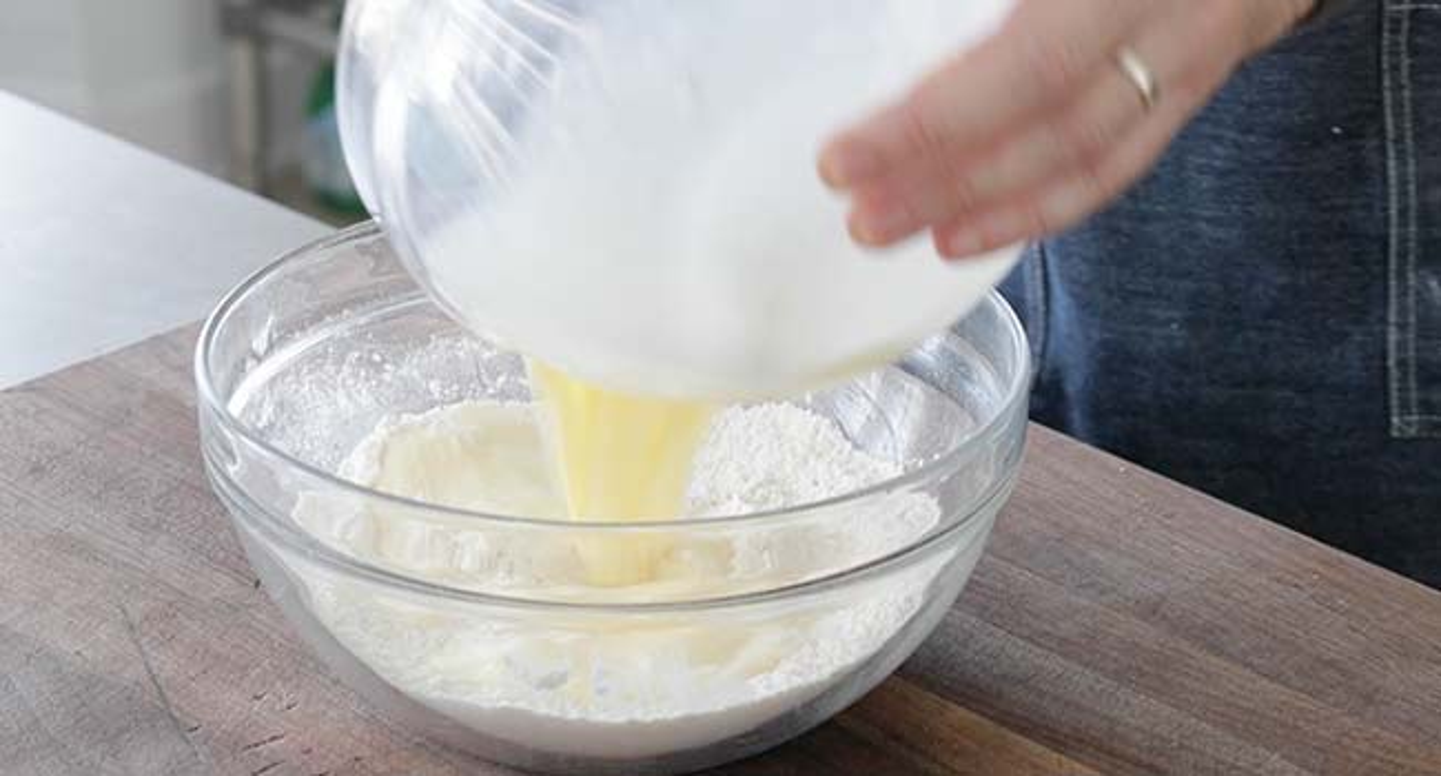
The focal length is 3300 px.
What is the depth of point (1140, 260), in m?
1.264
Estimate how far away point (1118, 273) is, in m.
1.272
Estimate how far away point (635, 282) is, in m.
0.863
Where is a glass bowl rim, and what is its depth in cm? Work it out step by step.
Location: (506, 519)
Edge pixels: (200, 406), (1005, 486)
Size in pixels = sqrt((1005 - 200)**2 + (486 - 406)**2) = 809 px
Physical size ~ 24.0 cm
Depth = focal length * physical size / size in pixels = 3300 * 24.0 / 809 = 97.9 cm
